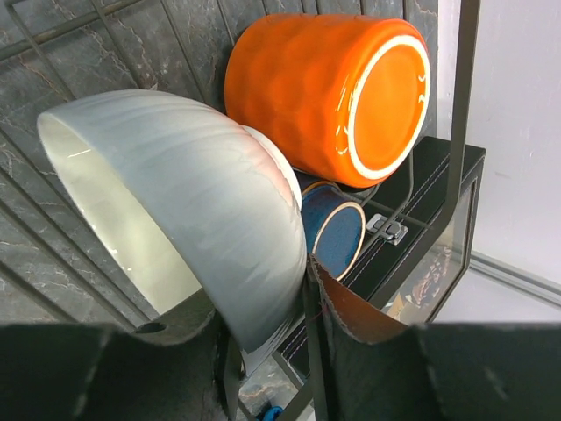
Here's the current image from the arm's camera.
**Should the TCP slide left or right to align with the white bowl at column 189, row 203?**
left

